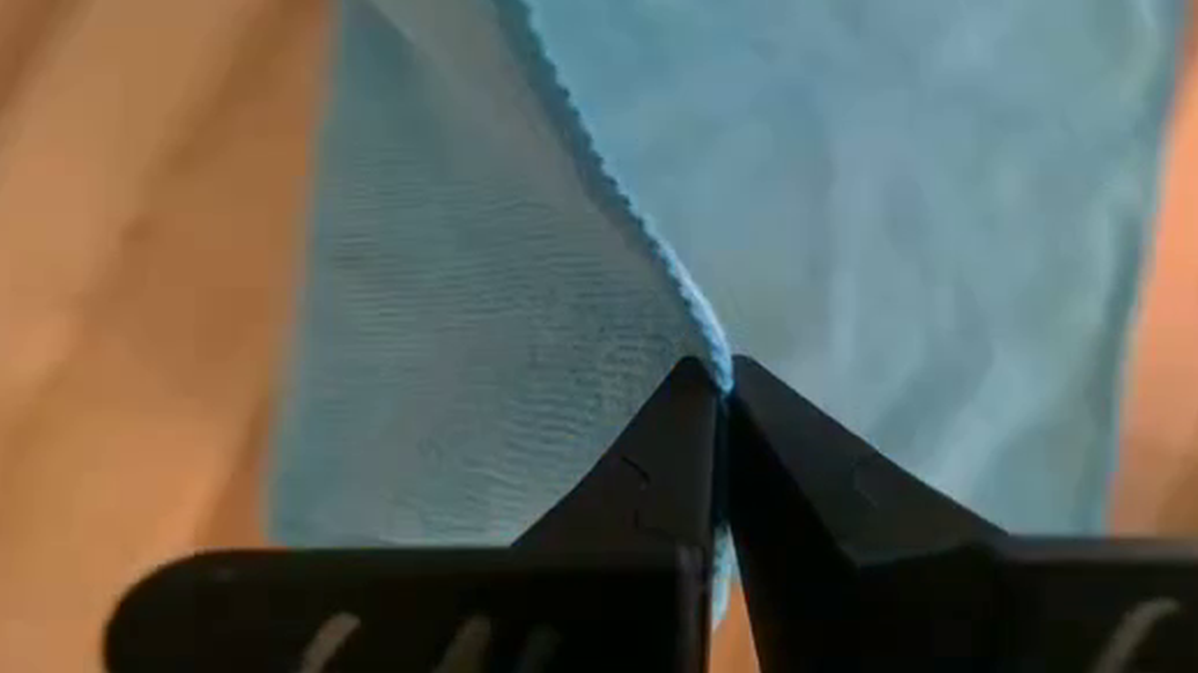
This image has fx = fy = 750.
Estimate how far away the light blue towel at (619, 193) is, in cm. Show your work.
Physical size ≈ 25.9 cm
Edge pixels: (318, 193), (1155, 193)
Apparent size = 1155 - 318 = 837 px
Depth = focal length · physical size / apparent size = 750 · 25.9 / 837 = 23.2 cm
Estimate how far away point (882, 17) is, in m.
0.230
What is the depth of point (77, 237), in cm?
19.7
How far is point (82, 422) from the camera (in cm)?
19.5
